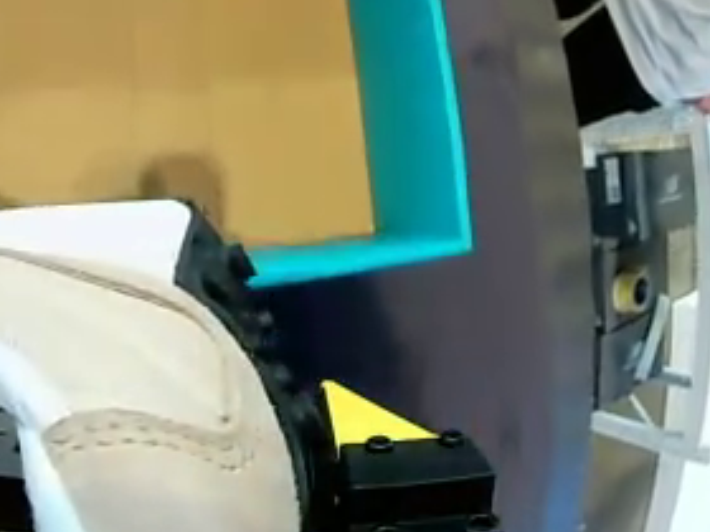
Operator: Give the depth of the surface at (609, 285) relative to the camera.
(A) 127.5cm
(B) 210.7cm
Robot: A
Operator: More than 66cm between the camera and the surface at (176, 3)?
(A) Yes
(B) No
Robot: B
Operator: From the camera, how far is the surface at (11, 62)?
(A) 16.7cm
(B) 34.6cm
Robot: B
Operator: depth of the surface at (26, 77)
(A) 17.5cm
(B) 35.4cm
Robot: B
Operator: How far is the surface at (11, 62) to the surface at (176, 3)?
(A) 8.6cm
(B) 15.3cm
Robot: B
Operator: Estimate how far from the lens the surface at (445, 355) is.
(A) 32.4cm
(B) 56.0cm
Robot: B
